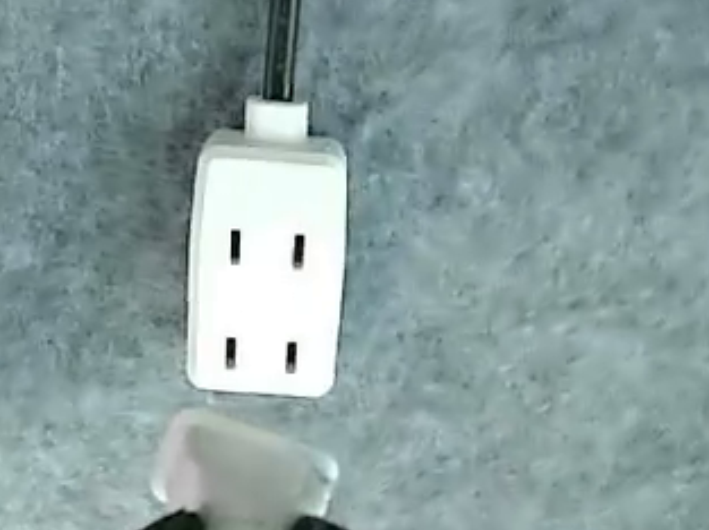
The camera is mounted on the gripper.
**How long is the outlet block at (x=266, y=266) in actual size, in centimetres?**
approx. 5.7 centimetres

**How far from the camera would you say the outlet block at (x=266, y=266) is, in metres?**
approx. 0.198 metres

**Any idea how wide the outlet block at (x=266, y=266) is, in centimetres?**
approx. 3.0 centimetres

